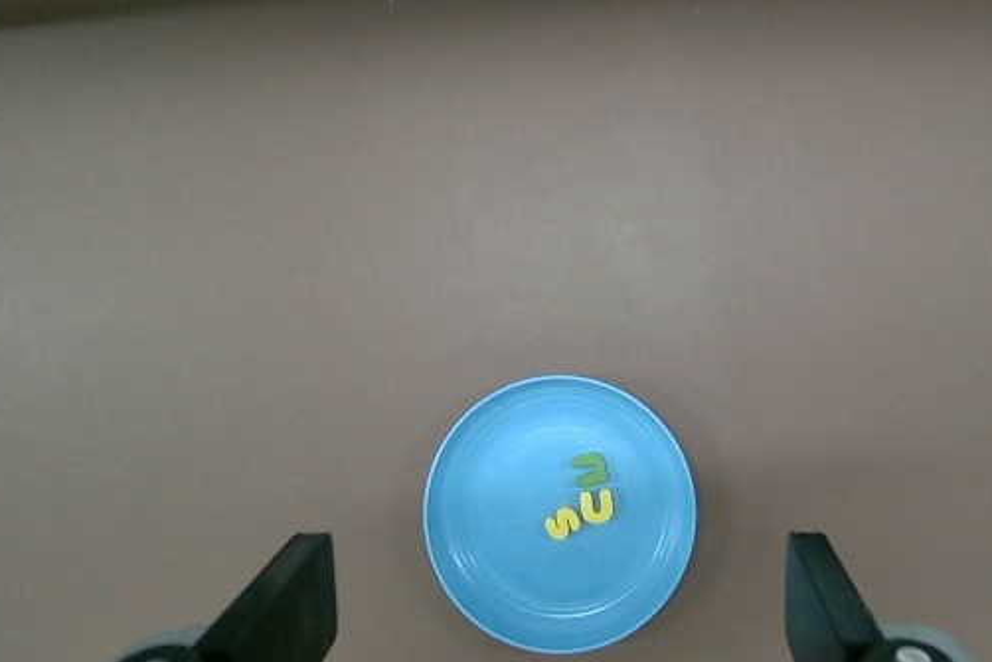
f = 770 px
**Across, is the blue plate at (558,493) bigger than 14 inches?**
No

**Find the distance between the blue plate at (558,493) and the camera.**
574 millimeters, roughly.

